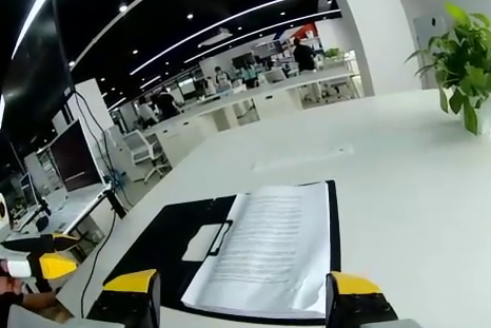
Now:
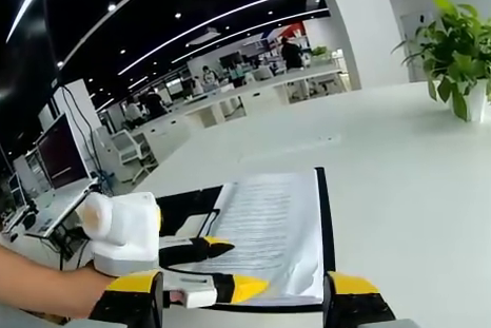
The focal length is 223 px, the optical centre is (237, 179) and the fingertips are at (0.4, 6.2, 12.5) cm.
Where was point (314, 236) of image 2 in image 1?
[322, 252]
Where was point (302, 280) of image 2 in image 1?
[309, 295]
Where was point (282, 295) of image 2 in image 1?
[289, 309]
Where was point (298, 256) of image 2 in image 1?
[306, 272]
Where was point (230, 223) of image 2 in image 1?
[242, 235]
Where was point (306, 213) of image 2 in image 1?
[315, 228]
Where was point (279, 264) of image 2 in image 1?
[287, 279]
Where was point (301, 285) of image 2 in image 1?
[307, 300]
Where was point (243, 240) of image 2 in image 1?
[254, 253]
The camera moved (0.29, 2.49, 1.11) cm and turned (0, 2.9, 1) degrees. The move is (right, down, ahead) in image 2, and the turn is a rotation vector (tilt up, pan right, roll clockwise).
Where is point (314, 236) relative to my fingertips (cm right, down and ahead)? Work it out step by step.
Same point in image 1: (322, 252)
Lens distortion: too large to triangulate
Estimated depth ≈ 28.7 cm
Right of the camera ≈ 10.6 cm
Down from the camera ≈ 7.8 cm
From the fingertips = (right, down, depth) − fingertips = (10.6, 7.8, 28.7) − (0.4, 6.2, 12.5) = (10.2, 1.6, 16.2) cm
Between the fingers? no
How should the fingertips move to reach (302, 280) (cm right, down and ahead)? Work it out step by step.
Same point in image 1: (309, 295)
Lens distortion: too large to triangulate
Estimated depth ≈ 23.3 cm
Right of the camera ≈ 7.6 cm
Down from the camera ≈ 11.6 cm
From the fingertips = (right, down, depth) − fingertips = (7.6, 11.6, 23.3) − (0.4, 6.2, 12.5) = (7.2, 5.4, 10.8) cm
Between the fingers? no
